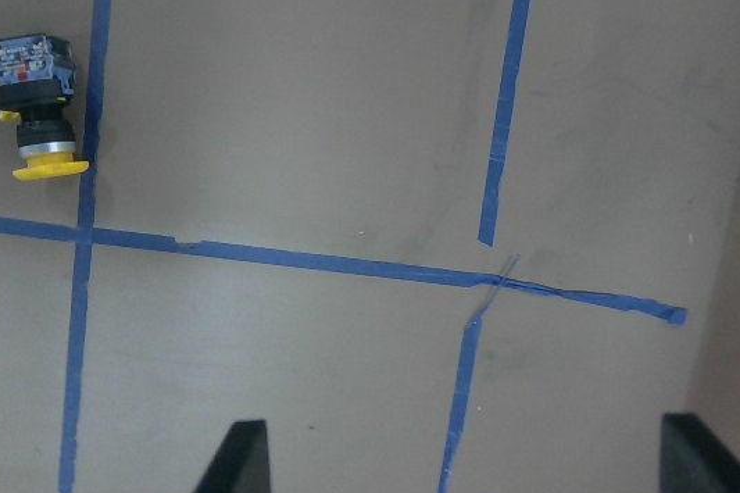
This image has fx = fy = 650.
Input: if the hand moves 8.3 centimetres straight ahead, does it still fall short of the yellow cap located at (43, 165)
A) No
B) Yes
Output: B)
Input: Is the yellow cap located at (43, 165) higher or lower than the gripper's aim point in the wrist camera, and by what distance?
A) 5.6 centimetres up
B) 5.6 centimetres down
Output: A)
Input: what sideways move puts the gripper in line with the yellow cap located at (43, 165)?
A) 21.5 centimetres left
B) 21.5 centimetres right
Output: A)
